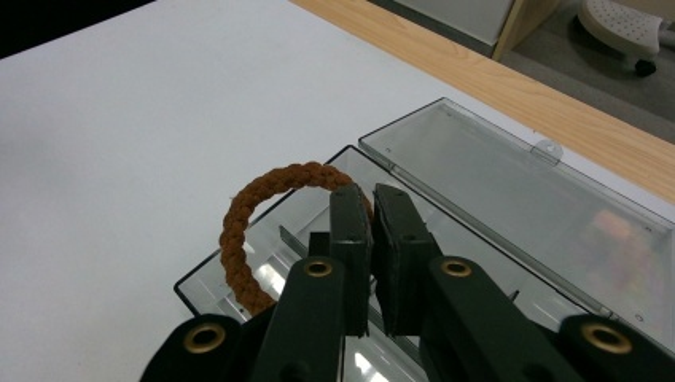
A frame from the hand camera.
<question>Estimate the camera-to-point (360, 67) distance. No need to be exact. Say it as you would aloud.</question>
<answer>thirty-two centimetres</answer>
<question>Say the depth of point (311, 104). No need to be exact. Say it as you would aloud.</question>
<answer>twenty-nine centimetres</answer>
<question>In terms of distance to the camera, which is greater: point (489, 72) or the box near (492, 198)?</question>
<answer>point (489, 72)</answer>
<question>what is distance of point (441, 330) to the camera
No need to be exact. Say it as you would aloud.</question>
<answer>seven centimetres</answer>
